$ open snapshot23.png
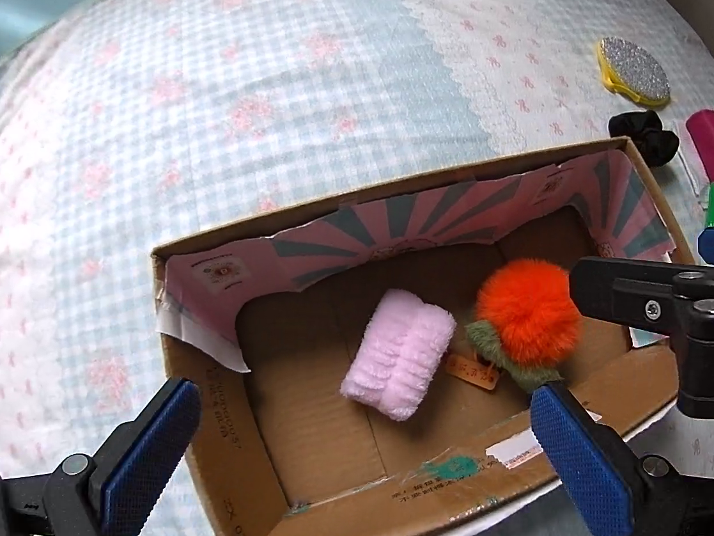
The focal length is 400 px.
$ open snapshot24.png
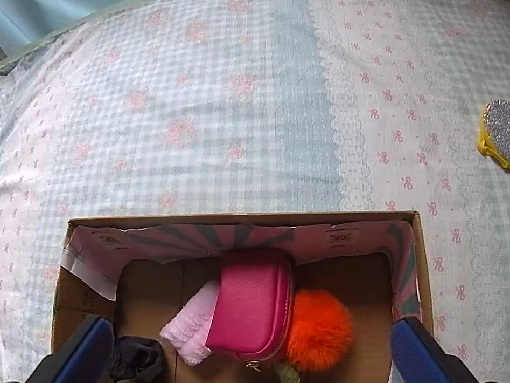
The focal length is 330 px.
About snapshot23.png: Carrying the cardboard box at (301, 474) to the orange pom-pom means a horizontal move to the right in the frame.
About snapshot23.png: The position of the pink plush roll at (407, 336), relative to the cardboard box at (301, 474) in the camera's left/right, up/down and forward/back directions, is 7 centimetres to the right, 10 centimetres up and 0 centimetres back.
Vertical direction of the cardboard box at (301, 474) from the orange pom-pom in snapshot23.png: down
